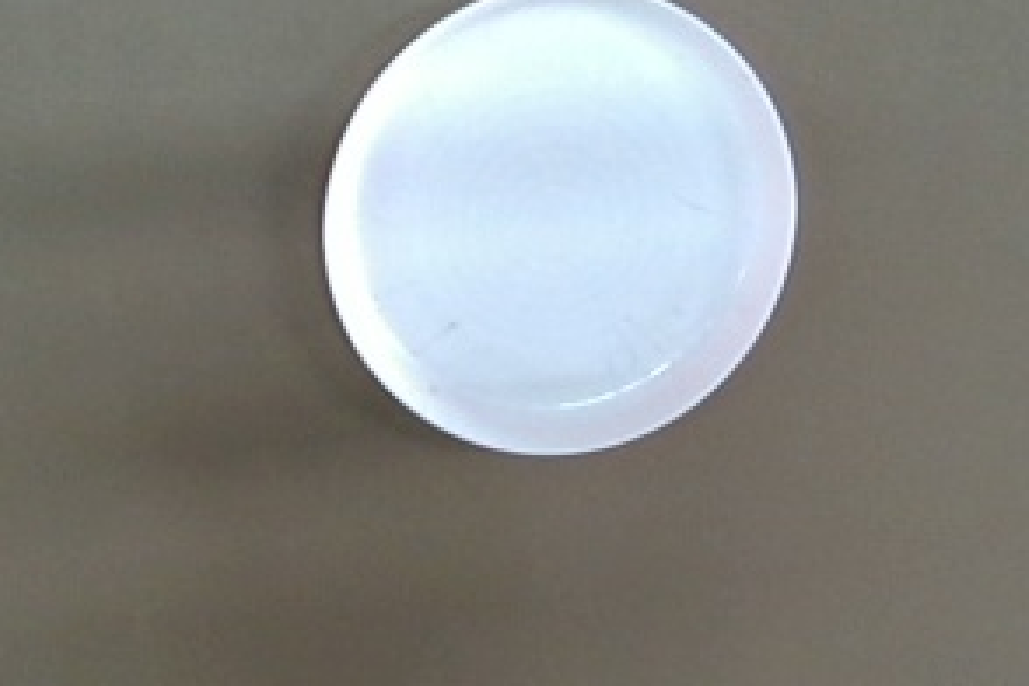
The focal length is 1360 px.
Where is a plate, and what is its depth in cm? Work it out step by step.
Position in the image: (565, 197)
Endpoints: (389, 389), (730, 47)
Apparent size = √((730 - 389)² + (389 - 47)²) = 483 px
Actual size ≈ 18.5 cm
Distance from the camera = focal length · actual size / apparent size = 1360 · 18.5 / 483 = 52.1 cm
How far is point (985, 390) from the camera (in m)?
0.586
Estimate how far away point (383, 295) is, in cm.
53.9
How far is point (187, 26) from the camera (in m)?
0.502
